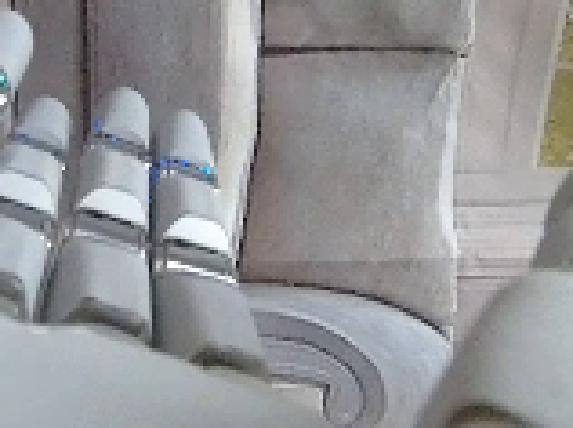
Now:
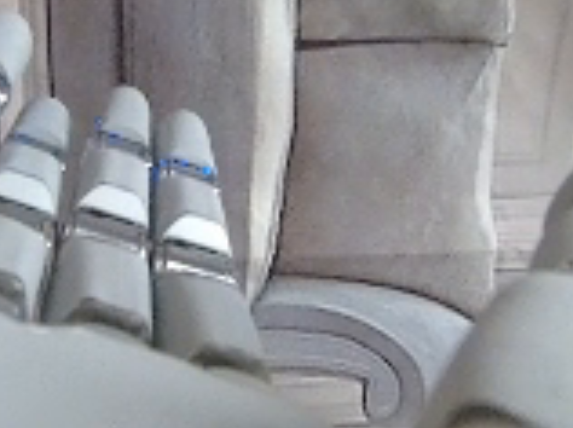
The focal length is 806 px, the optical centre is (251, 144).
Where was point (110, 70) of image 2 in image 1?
[73, 74]
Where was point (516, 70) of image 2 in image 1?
[477, 79]
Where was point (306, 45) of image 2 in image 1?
[270, 51]
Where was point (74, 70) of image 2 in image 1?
[36, 72]
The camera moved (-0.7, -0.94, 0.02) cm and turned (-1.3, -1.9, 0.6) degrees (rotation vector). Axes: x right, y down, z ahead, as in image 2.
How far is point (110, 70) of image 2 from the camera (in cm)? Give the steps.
Match in image 1: (73, 74)
Lens distortion: small, but non-square pixels can throw off triangulation
Depth by eye ≈ 53.6 cm
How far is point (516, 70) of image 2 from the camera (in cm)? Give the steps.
Match in image 1: (477, 79)
Lens distortion: small, but non-square pixels can throw off triangulation
Depth by eye ≈ 56.3 cm
